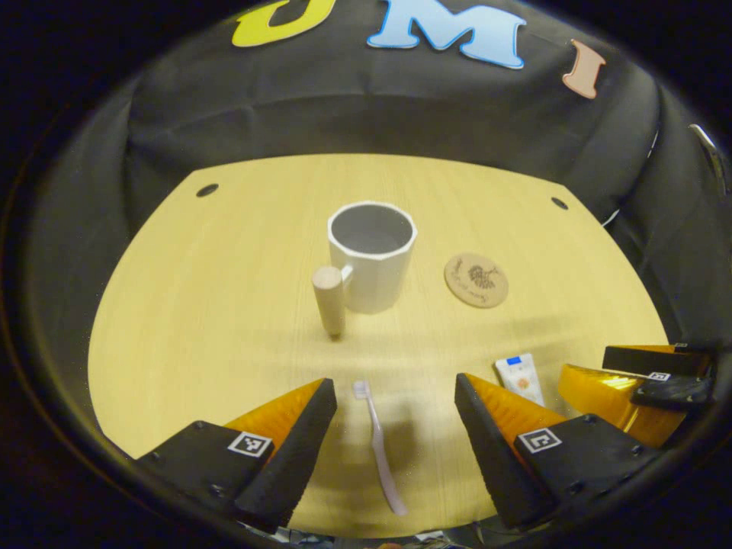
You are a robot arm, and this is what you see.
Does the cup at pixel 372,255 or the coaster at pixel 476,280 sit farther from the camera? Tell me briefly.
The coaster is further away.
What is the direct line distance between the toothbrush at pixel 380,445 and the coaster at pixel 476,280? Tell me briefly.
Looks like 28 centimeters.
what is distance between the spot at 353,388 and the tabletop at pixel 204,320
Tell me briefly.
My estimate is 23 centimeters.
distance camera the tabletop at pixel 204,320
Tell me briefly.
The depth is 28 centimeters.
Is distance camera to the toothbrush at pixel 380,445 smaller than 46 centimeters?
yep
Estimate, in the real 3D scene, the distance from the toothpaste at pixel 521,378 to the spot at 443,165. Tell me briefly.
I get 61 centimeters.
